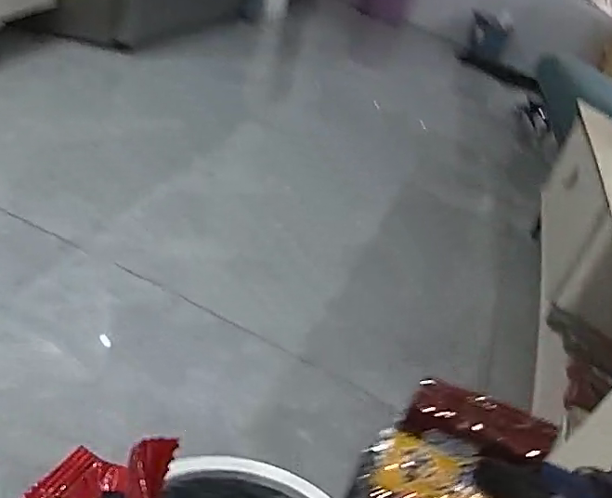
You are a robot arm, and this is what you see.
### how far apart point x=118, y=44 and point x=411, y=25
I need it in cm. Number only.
250

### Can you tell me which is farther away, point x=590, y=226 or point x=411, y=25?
point x=411, y=25

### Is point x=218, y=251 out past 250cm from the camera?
No

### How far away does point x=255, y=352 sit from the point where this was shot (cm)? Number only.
92

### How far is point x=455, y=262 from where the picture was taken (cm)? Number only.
134

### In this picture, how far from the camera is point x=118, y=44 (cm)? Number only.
187

